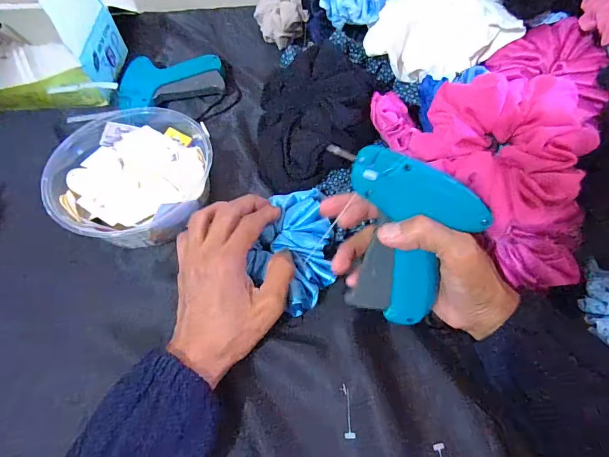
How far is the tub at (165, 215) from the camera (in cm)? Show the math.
Opposite edges: (39, 182), (210, 181)
True size ≈ 16.5 cm
Size in pixels = sqrt((210 - 39)^2 + (182 - 181)^2) = 171 px
Focal length ≈ 390 px
Depth = focal length * true size / size in pixels = 390 * 16.5 / 171 = 37.6 cm
